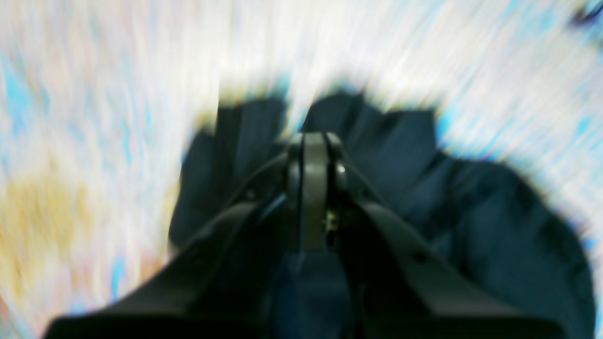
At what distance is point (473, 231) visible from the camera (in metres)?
0.269

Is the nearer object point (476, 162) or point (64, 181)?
point (64, 181)

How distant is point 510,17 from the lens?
0.494m

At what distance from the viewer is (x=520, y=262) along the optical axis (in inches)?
10.78

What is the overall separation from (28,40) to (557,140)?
64.8 centimetres

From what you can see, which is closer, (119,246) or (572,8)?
(119,246)

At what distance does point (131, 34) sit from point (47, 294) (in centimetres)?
25.1

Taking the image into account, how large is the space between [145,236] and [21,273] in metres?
0.080

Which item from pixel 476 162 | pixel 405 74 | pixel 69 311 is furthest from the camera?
pixel 405 74

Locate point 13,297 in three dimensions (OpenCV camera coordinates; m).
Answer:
(-0.195, 0.087, 0.190)

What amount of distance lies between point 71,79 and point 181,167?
13.7cm

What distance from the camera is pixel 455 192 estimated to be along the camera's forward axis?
0.918ft

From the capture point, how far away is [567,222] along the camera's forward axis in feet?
1.019

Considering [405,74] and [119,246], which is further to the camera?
[405,74]

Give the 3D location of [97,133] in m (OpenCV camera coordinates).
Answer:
(-0.178, -0.032, 0.248)

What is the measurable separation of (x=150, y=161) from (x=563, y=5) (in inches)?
32.49

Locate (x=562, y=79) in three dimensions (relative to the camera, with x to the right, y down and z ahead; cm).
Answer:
(45.2, -15.7, 45.0)

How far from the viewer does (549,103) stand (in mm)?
415

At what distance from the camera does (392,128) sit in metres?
0.299

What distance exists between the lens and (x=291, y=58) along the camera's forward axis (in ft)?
1.085

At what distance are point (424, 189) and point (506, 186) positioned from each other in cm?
11.1

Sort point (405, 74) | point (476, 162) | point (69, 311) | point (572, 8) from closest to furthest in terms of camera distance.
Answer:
point (69, 311), point (476, 162), point (405, 74), point (572, 8)

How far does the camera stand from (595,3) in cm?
54.3
